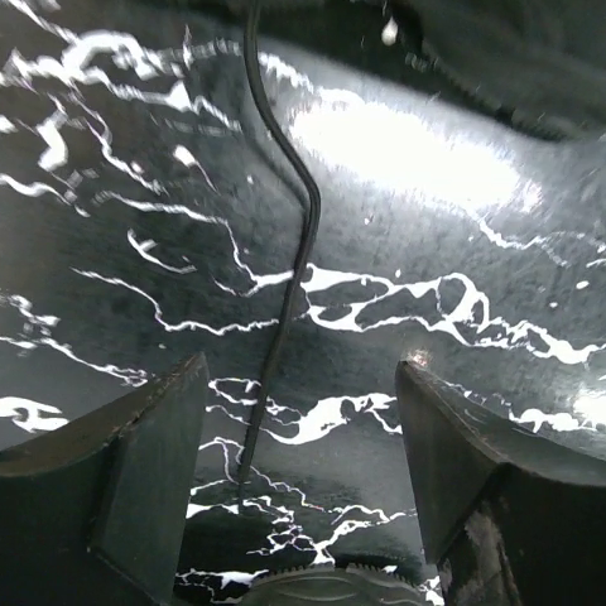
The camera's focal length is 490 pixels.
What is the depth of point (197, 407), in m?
0.137
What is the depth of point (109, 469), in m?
0.078
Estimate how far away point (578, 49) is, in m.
0.137
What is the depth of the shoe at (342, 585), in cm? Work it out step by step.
Real size ~ 7.3 cm
Edges: (253, 585), (409, 585)
Size in the image = 409 - 253 = 156 px
Depth = focal length * real size / size in the image = 490 * 7.3 / 156 = 22.9 cm
